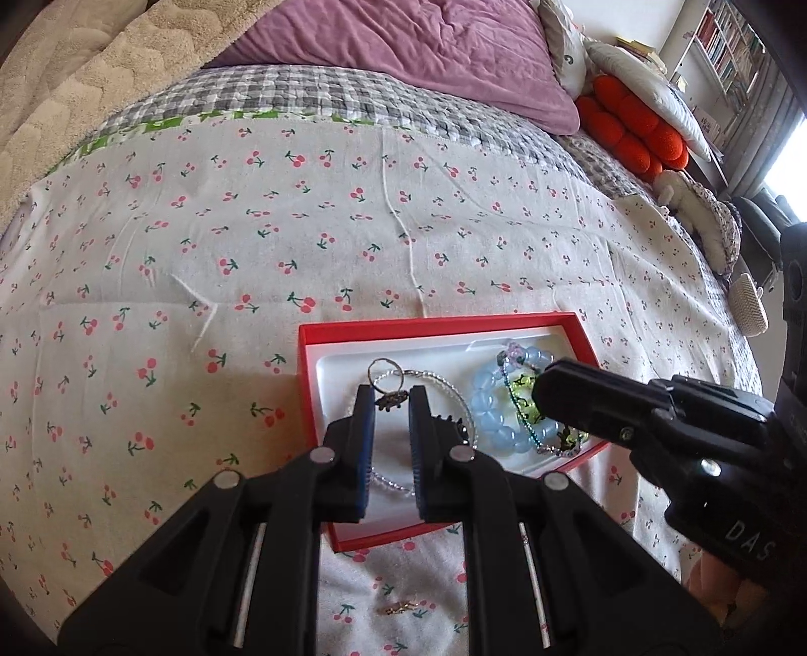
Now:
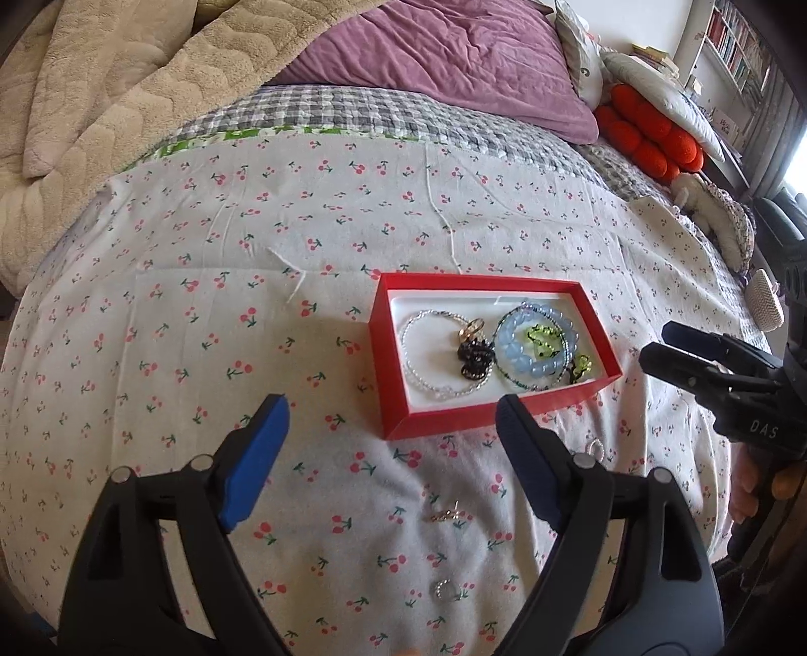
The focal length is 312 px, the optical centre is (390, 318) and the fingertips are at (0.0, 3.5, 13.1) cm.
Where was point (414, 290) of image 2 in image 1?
[345, 343]
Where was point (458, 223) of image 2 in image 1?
[420, 229]
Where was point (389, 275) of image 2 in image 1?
[308, 325]
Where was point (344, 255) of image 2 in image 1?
[266, 280]
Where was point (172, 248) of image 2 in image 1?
[73, 276]
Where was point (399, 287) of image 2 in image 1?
[322, 341]
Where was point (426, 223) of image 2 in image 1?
[377, 230]
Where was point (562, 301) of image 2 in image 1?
[552, 337]
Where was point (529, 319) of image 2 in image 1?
[511, 371]
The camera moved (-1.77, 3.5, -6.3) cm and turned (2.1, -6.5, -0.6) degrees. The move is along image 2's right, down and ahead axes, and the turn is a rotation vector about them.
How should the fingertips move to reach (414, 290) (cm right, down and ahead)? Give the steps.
Same point in image 1: (345, 343)
Lens distortion: small
Without the rotation = (345, 343) rotated by (-2.1, 6.5, 0.6) degrees = (380, 354)
Parallax in y = 354 − 290 = 64 px
Pixels from centre = 354 − 318 = 36 px
Depth = (focal length × move down − pixels from centre × move ahead) / parallax = (312 × 3.5 − 36 × (-6.3)) / 64 = (1092 − (-226.8)) / 64 = 1318.8 / 64 = 20.6 cm
Right of the camera = (x − centre x) × depth / focal length = (414 − 390) × 20.6 / 312 = 1.6 cm
Down from the camera = (y − centre y) × depth / focal length = (290 − 318) × 20.6 / 312 = -1.8 cm
From the fingertips = (right, down, depth) − fingertips = (1.6, -1.8, 20.6) − (0.0, 3.5, 13.1) = (1.6, -5.3, 7.5) cm
Would the fingertips close on that exact spot? no
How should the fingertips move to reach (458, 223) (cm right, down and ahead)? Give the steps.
Same point in image 1: (420, 229)
Lens distortion: too large to triangulate
Estimated depth ≈ 30.0 cm
Right of the camera ≈ 6.9 cm
Down from the camera ≈ -9.6 cm
From the fingertips = (right, down, depth) − fingertips = (6.9, -9.6, 30.0) − (0.0, 3.5, 13.1) = (6.9, -13.1, 16.9) cm
Would the fingertips close on that exact spot? no
